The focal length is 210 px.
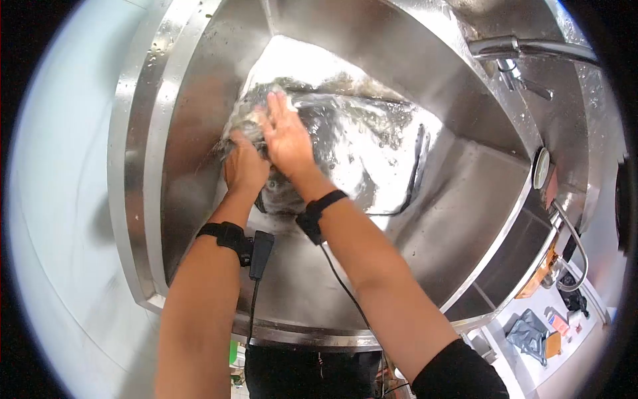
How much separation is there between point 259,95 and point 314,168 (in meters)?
0.183

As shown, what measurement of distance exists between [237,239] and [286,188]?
231 millimetres

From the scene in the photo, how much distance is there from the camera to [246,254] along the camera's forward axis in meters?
0.257

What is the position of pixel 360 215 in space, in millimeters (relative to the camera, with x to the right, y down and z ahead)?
(60, 14, 305)

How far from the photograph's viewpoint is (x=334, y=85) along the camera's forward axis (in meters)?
0.362

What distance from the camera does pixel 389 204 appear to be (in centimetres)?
51.3

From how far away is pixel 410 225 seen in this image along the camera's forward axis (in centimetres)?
55.0

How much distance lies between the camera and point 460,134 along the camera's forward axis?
0.426 m

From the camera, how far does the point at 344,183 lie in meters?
0.469

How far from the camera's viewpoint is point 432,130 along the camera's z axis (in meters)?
0.421

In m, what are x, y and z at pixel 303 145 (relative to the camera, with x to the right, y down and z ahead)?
(-0.034, -0.118, 0.387)

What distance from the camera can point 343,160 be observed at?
1.469 feet

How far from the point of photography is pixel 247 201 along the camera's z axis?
0.301 metres

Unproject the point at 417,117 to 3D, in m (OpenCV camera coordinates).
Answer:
(0.227, -0.209, 0.410)

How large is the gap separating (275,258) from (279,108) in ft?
1.123
